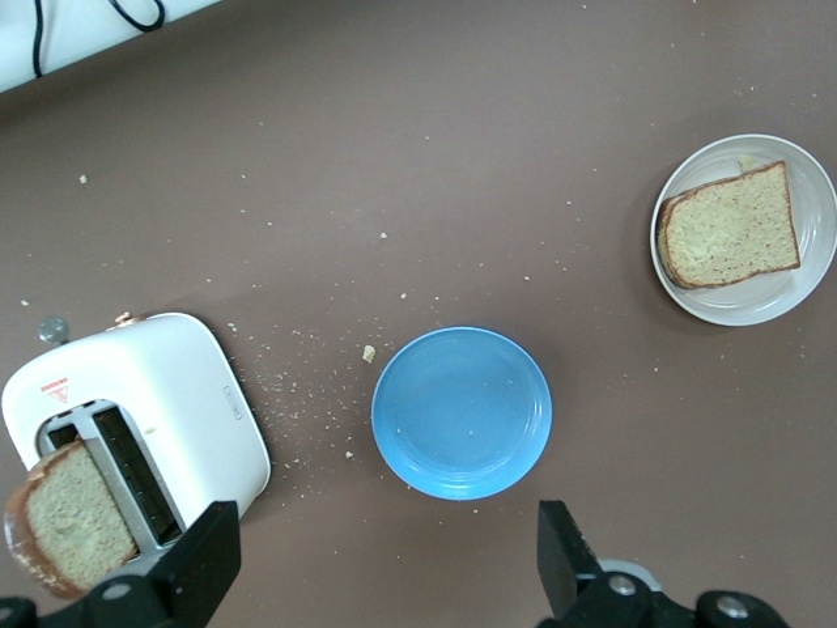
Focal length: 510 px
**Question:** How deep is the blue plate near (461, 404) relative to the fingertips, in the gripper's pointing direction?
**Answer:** 40.0 cm

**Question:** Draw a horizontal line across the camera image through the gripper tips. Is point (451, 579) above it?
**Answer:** No

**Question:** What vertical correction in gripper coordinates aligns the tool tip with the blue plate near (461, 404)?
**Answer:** Down 6.9 cm

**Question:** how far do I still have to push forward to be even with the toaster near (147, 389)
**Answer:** 25.0 cm

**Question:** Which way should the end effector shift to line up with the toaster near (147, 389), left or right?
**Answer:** Left

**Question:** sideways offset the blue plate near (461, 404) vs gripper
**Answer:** Right 5.2 cm

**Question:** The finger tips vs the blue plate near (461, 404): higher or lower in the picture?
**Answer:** Lower

